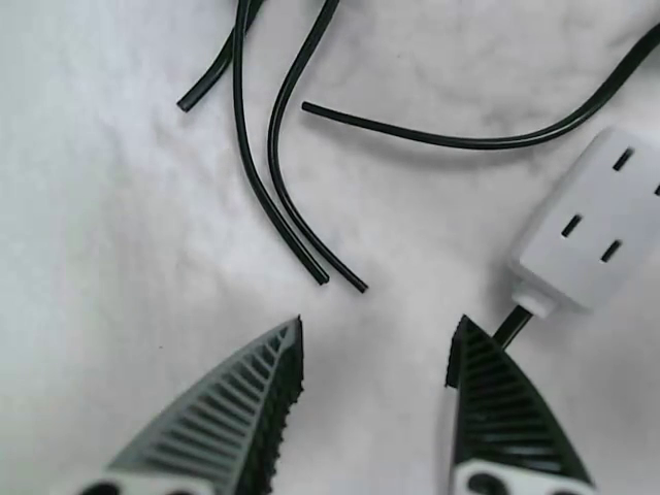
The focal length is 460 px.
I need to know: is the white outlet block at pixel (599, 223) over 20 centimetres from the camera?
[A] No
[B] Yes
A

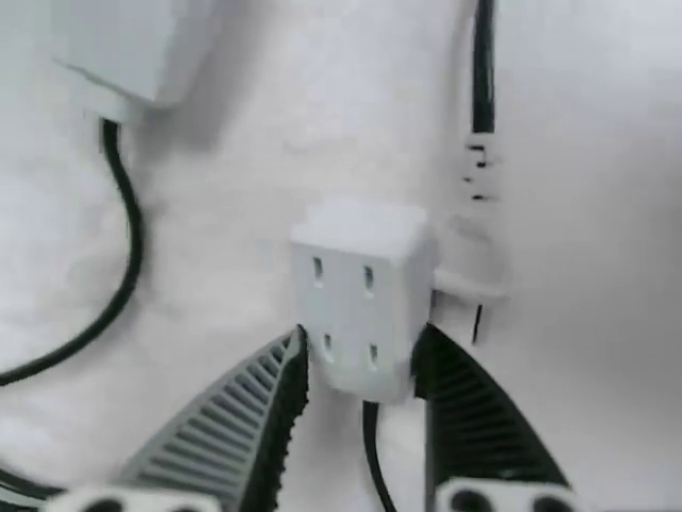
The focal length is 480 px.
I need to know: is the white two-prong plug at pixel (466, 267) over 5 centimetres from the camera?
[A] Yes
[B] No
A

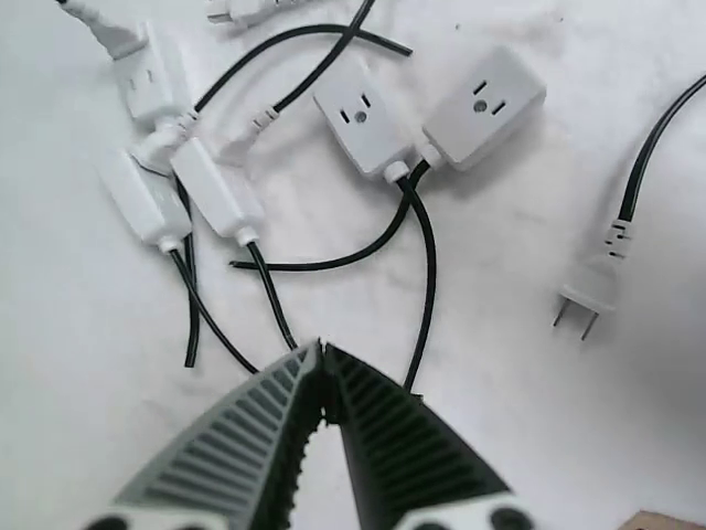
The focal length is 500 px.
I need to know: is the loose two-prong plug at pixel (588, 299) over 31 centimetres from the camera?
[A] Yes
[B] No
B

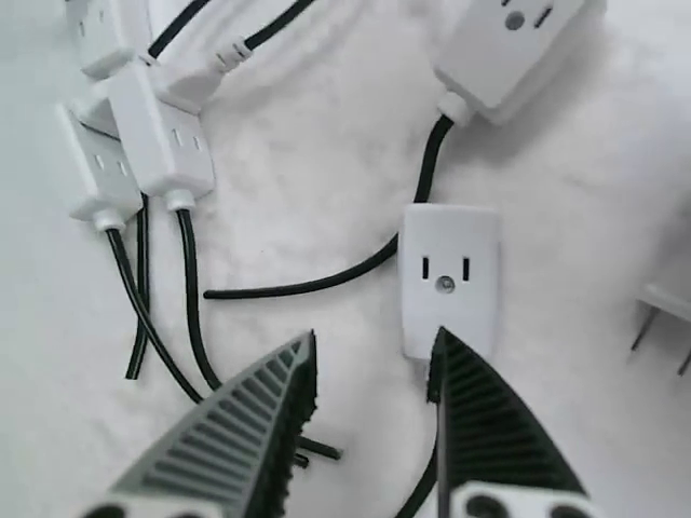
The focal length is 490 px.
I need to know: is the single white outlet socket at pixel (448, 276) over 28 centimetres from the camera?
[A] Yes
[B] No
B

